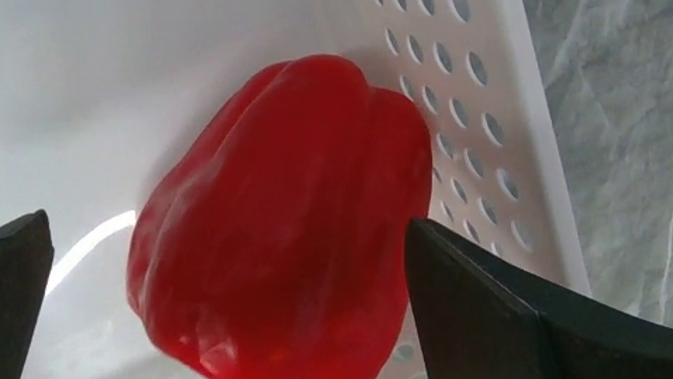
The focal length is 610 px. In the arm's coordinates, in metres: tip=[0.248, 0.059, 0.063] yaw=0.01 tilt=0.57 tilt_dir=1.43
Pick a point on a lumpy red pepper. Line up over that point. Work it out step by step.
Lumpy red pepper: pixel (268, 279)
Going straight down, the gripper lands at: (228, 230)
Error right in the image ≈ 0.008 m
Error up in the image ≈ -0.006 m
Image right, in the arm's axes = (cos(yaw), sin(yaw)) = (cos(0.01), sin(0.01)) = (1.000, 0.010)
Image up, in the arm's axes = (-sin(yaw), cos(yaw)) = (-0.010, 1.000)
Move = error right · image right + error up · image up = 0.008 · (1.000, 0.010) + (-0.006) · (-0.010, 1.000) = (0.008, -0.006) m
Goal = tip + move = (0.248, 0.059) + (0.008, -0.006) = (0.256, 0.053) m
Distance to move = √(0.008² + (-0.006)²) = 0.010 m
Lined up already (within 0.02 m)? 0.010 < 0.02, so yes
